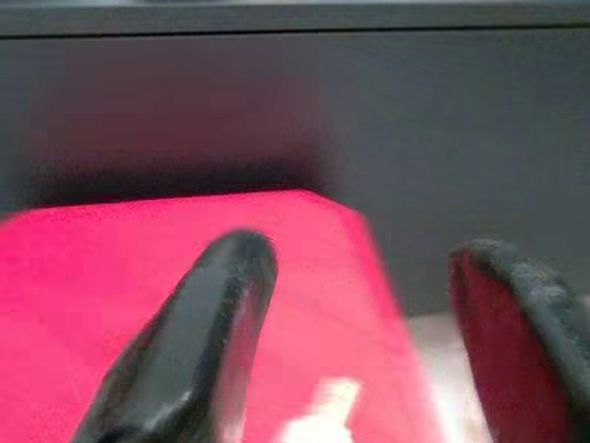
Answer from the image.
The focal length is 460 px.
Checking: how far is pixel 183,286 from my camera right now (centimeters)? 7.2 centimeters
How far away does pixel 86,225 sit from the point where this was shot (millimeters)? 351 millimeters
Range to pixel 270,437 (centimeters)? 21.8 centimeters
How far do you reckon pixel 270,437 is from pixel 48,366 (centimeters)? 12.9 centimeters
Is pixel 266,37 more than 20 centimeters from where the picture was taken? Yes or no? Yes
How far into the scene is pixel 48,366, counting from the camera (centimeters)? 25.2 centimeters
